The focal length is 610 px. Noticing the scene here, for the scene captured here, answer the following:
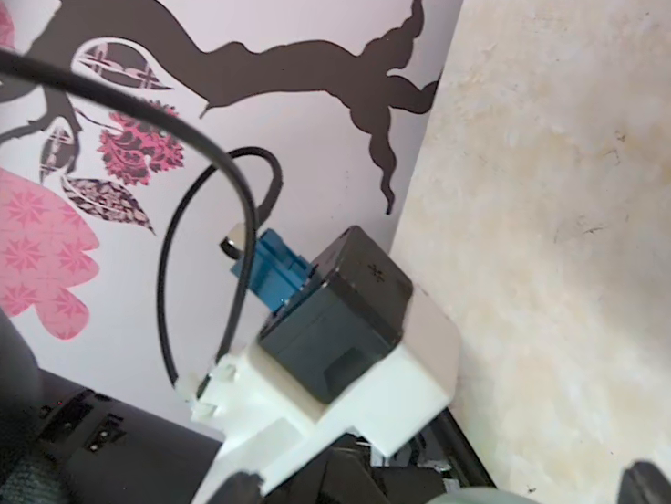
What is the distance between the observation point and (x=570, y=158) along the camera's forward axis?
1.323ft

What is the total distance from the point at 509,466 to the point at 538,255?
135 mm

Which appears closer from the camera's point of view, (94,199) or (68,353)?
(94,199)

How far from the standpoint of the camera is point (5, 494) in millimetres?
199

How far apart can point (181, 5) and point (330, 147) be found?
206mm

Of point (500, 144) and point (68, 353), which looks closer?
point (500, 144)

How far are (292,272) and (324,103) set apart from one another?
0.531 metres

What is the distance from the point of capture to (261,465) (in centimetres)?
18.3

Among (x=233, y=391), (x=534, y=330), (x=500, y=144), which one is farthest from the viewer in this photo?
(x=500, y=144)

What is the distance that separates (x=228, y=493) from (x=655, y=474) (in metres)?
0.061

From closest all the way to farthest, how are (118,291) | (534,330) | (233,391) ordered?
(233,391) → (534,330) → (118,291)

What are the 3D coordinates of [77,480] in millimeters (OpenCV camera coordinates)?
(-71, 59, 204)

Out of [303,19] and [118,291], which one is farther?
[118,291]

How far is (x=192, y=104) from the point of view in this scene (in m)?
0.649

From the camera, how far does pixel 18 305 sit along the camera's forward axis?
691 millimetres

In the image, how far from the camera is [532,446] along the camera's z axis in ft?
1.342

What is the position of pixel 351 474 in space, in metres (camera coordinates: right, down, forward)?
(0.008, 0.067, 0.221)

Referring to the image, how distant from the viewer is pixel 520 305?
0.440 meters

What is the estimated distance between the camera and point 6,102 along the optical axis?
615 mm

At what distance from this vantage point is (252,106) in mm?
663

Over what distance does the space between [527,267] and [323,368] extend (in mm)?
306

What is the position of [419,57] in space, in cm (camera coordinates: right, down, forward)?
(9.8, -21.1, 67.9)

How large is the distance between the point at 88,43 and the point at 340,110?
0.825 feet
